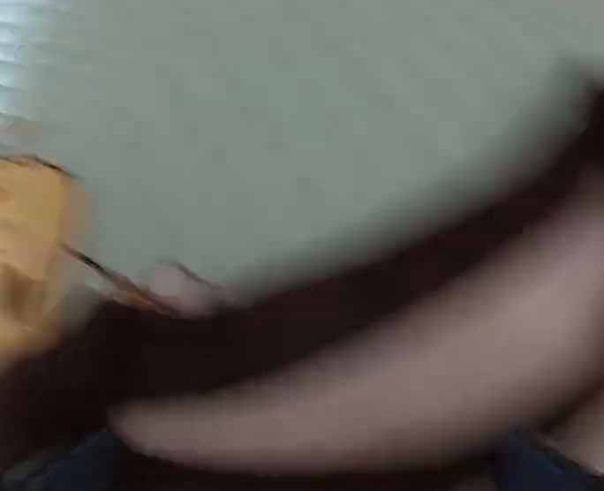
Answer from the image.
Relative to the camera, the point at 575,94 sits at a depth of 19.7 cm.
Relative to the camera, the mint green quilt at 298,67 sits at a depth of 20.2 cm.
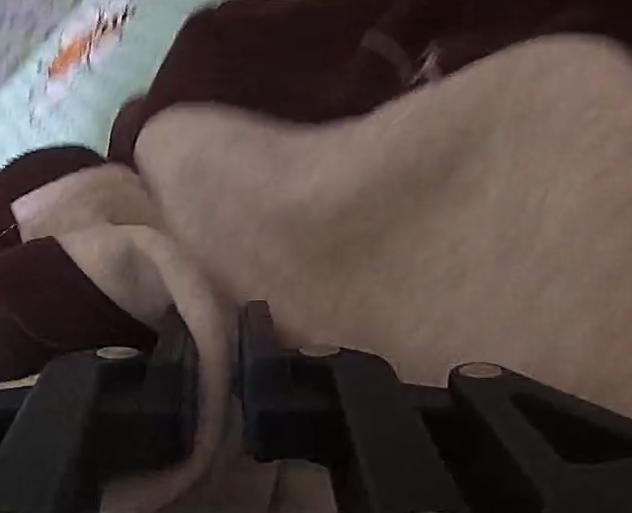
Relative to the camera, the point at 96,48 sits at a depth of 63.3 cm.
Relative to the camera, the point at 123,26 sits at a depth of 62.0 cm.
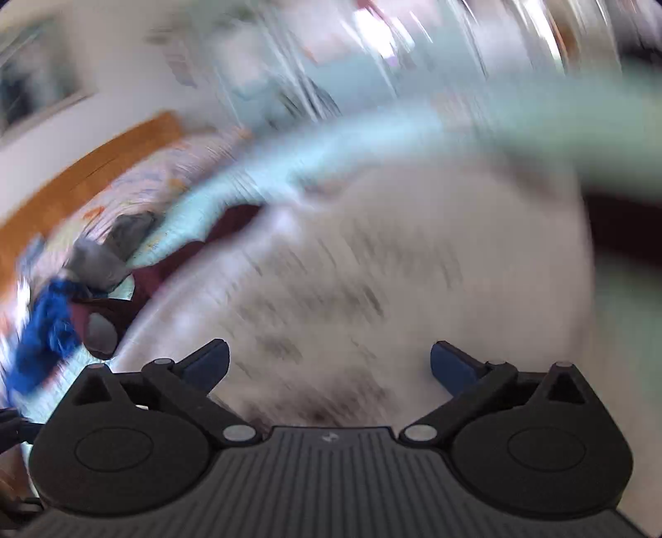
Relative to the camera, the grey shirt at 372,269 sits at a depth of 23.9 cm.
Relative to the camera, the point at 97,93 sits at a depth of 132.4 cm.
